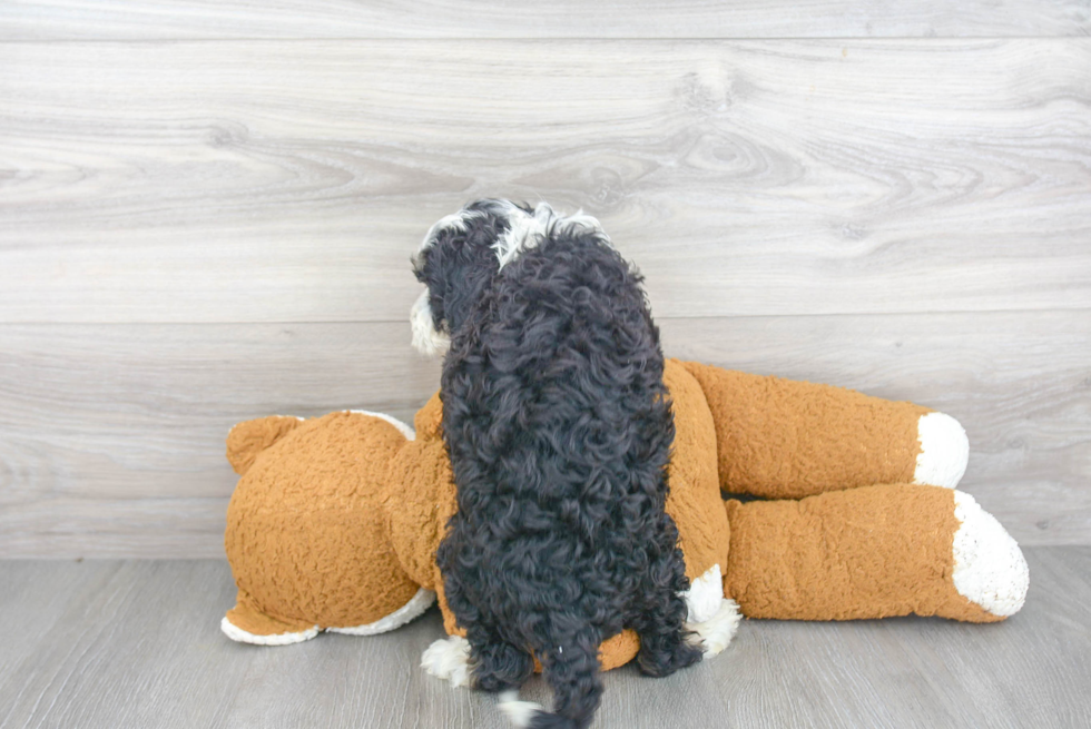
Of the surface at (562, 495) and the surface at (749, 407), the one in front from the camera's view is the surface at (562, 495).
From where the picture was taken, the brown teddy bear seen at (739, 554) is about 764 mm away.
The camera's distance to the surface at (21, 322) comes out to 850 mm.
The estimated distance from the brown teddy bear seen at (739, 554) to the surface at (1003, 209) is 334 mm.
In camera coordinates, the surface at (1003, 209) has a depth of 821 mm.
